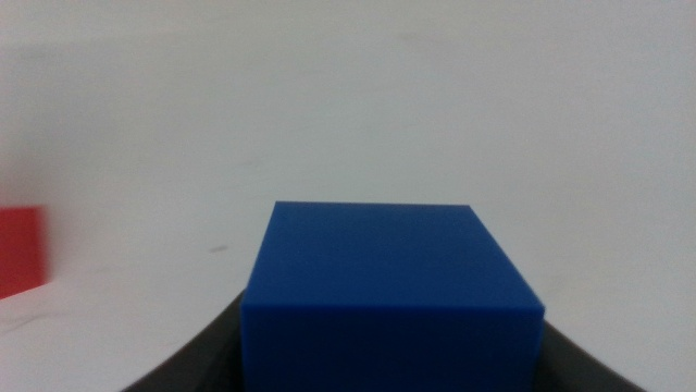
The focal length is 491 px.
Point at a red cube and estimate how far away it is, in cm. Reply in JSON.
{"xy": [22, 253], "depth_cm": 28.7}
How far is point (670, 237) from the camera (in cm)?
31.5
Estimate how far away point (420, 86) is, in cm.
31.5
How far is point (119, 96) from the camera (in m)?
0.315
